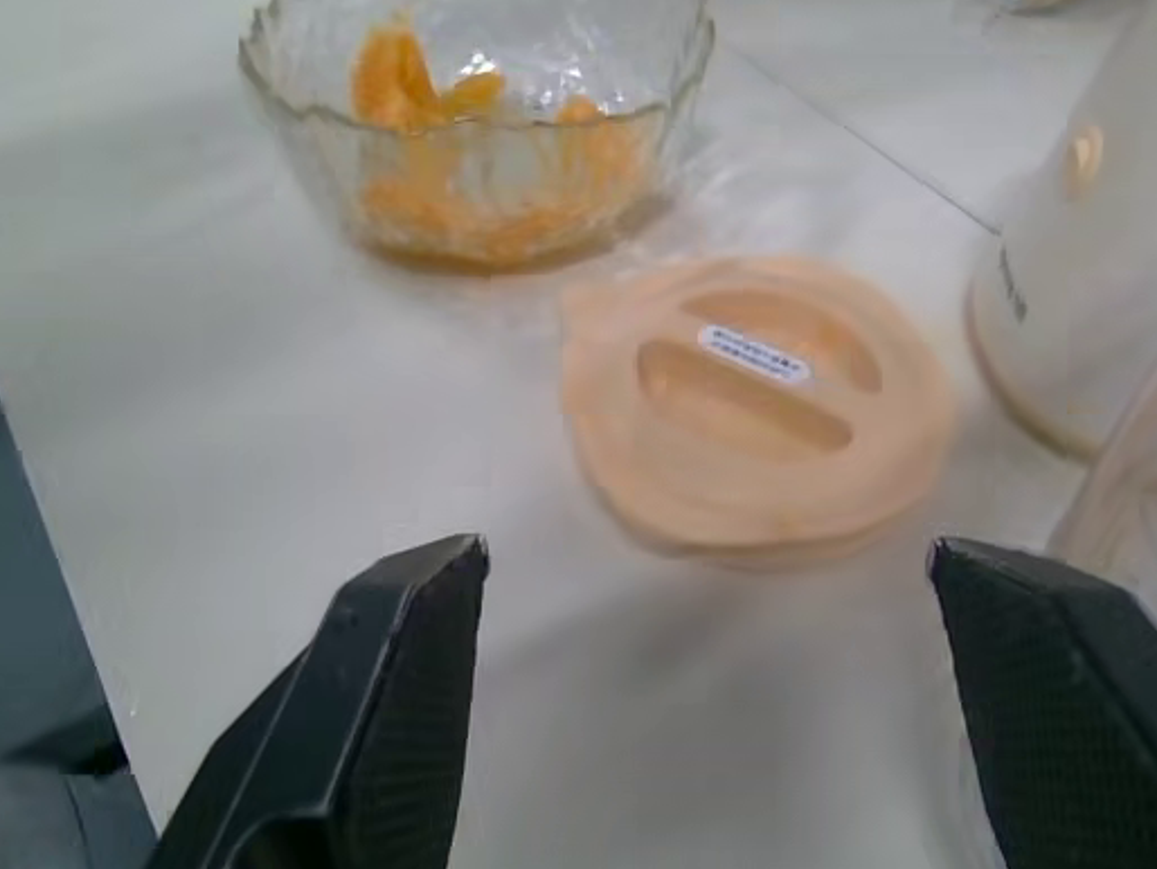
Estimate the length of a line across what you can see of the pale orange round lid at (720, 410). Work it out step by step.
Physical size ≈ 12.3 cm
Edge pixels: (566, 410), (955, 410)
Size in pixels = 955 - 566 = 389 px
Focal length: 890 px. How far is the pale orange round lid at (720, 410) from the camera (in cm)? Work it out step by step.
Distance = focal length × physical size / size in pixels = 890 × 12.3 / 389 = 28.1 cm
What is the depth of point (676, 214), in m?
0.367
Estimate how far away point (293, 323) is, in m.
0.316
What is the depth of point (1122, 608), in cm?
7.4
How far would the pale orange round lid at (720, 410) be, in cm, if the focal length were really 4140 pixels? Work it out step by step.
Distance = focal length × physical size / size in pixels = 4140 × 12.3 / 389 = 130.9 cm
